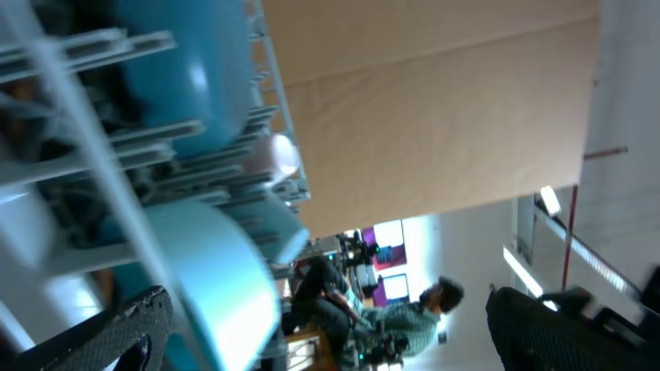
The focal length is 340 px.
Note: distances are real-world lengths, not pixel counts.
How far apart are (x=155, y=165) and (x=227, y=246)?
169mm

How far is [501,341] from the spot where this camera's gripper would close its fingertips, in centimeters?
4.8

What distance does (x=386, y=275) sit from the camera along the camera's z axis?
12.376ft

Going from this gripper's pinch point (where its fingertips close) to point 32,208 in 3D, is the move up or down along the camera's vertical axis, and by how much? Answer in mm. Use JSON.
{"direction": "up", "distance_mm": 25}

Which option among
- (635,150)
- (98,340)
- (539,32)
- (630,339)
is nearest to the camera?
(98,340)

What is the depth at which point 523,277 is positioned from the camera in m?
3.922

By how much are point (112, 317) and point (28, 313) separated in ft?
0.337

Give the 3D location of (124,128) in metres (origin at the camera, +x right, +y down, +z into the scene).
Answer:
(-0.151, -0.042, 0.242)

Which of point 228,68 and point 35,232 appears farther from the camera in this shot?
point 228,68

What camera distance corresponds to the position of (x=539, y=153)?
2.681 ft

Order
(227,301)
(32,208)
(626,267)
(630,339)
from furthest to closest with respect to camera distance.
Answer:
1. (626,267)
2. (630,339)
3. (227,301)
4. (32,208)

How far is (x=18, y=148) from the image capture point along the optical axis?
0.179 meters

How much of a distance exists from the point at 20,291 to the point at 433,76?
754 millimetres

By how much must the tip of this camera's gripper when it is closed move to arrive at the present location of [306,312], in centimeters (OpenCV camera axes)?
(-13.9, 65.5, 172.2)

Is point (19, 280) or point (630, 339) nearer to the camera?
point (19, 280)

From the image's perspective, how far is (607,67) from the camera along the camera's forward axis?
9.714 feet

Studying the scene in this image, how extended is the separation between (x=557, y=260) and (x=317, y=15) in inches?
162.18

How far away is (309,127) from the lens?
2.588 ft

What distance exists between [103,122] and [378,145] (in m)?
0.636

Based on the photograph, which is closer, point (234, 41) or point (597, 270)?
point (234, 41)

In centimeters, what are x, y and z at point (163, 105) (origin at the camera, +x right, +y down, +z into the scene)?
(-11.7, -5.5, 22.9)

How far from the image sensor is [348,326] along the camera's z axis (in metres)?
1.727

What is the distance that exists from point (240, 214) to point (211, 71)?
0.195 m

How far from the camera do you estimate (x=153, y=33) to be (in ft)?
0.667

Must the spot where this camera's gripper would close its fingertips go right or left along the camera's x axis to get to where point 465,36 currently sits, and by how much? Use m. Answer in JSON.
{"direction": "right", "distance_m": 0.281}

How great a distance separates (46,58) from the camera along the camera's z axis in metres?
0.102

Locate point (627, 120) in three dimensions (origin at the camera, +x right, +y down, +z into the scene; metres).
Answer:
(2.570, -0.575, 2.889)
